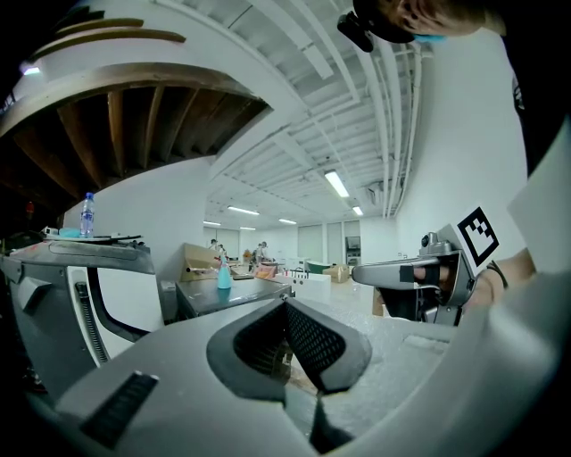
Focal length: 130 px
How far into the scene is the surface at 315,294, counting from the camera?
Estimated at 3.12 metres.
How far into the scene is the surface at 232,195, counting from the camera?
Estimated at 3.89 metres.
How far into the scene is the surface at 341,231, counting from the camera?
Estimated at 5.33 metres.
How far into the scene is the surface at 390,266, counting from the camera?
Estimated at 0.11 metres.
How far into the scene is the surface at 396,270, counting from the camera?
Estimated at 0.11 metres.
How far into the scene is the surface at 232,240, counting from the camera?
Estimated at 5.90 metres.
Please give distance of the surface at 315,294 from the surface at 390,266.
Approximately 3.49 metres.
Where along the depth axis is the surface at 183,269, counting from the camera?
Close to 1.35 metres.
